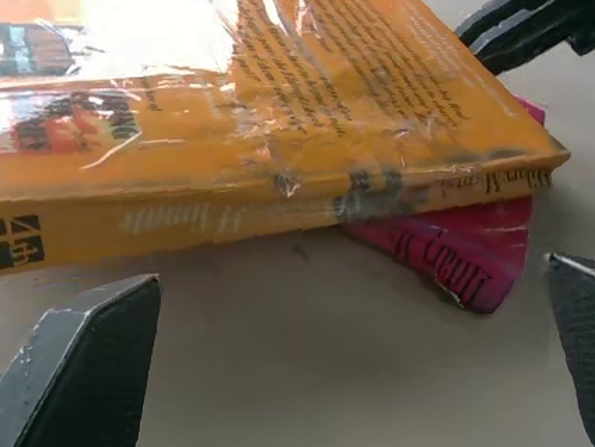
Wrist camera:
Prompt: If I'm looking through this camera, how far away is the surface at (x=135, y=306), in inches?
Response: approximately 3.4 inches

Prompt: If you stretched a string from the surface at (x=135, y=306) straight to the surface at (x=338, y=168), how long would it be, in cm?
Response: approximately 9.3 centimeters

